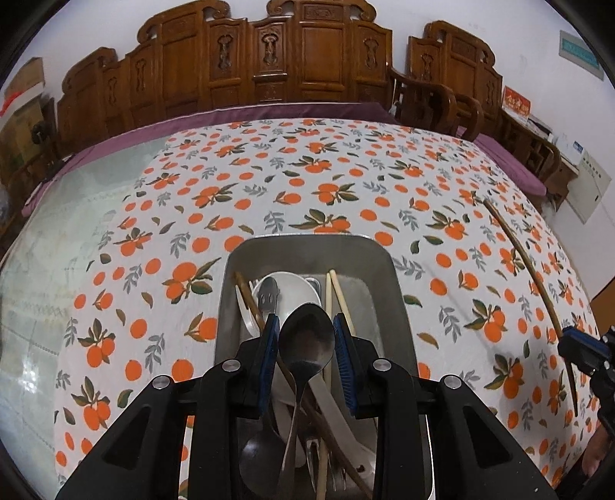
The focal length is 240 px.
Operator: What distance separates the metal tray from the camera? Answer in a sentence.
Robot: Along the camera's viewing axis, the metal tray is 20.6 cm out.
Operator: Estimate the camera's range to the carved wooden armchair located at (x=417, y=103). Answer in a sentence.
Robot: The distance from the camera to the carved wooden armchair located at (x=417, y=103) is 68.0 cm.
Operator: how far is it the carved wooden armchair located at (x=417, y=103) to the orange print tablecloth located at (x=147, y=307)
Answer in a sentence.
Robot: The carved wooden armchair located at (x=417, y=103) and the orange print tablecloth located at (x=147, y=307) are 99.9 cm apart.
